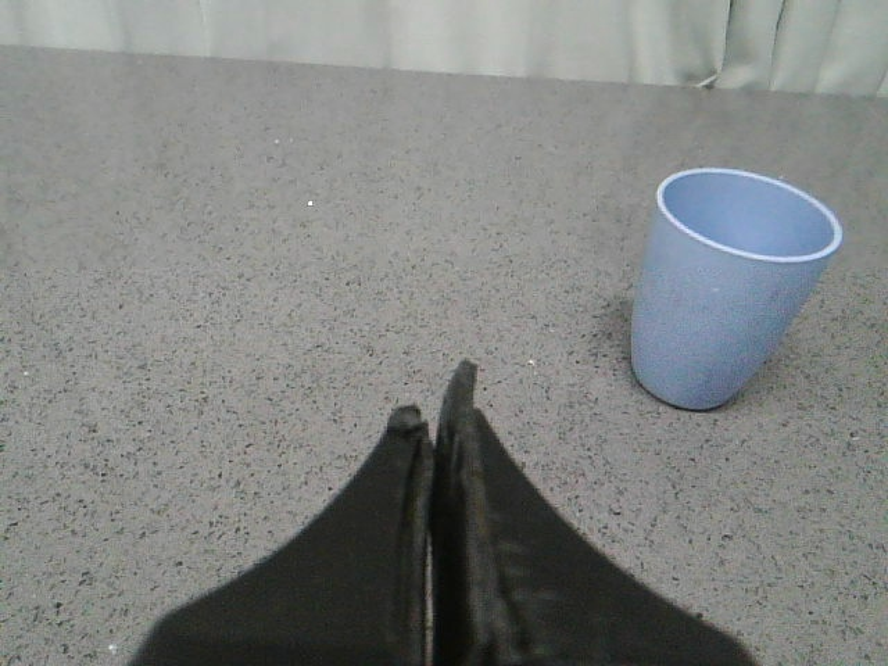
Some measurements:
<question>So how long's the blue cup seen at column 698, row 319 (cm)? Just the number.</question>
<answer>11.9</answer>
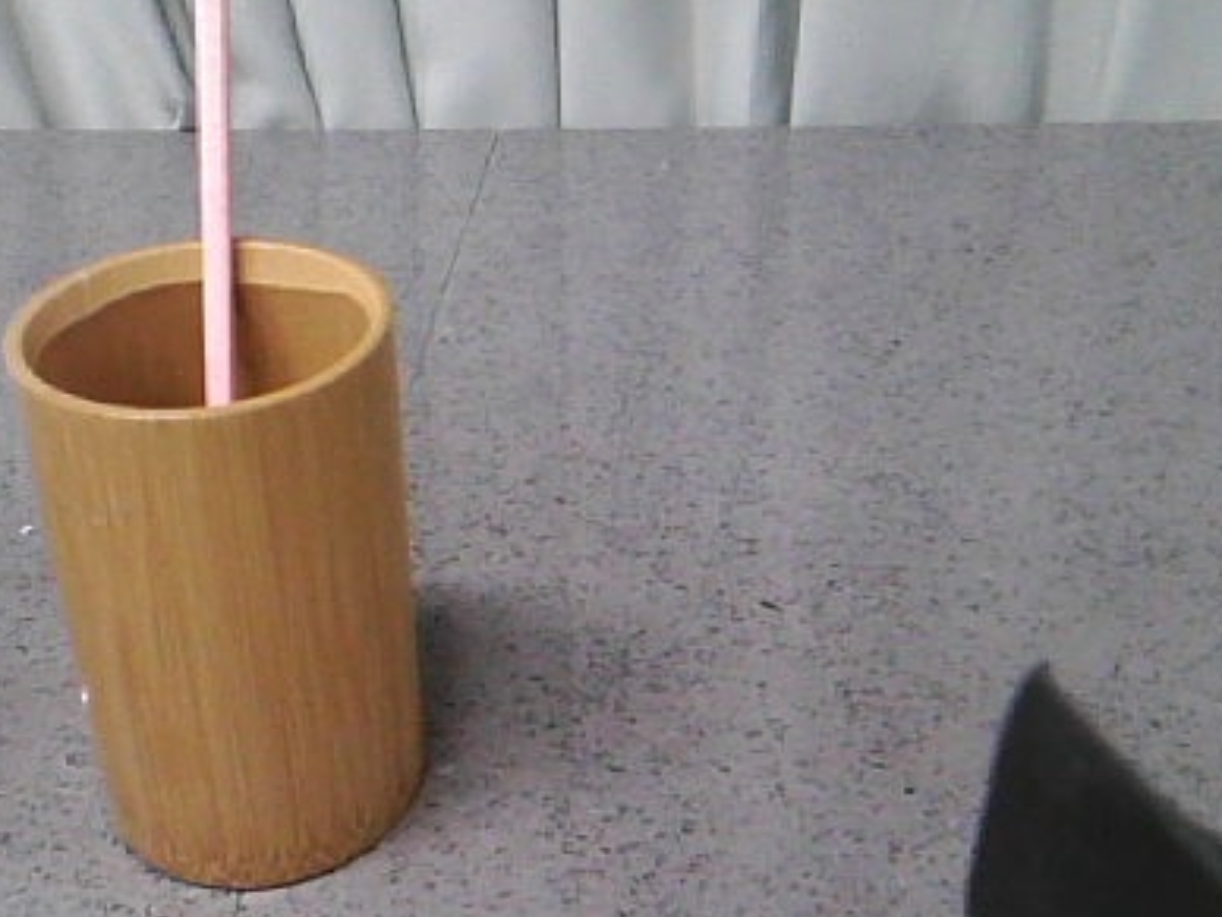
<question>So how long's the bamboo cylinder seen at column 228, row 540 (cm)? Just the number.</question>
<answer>14.8</answer>
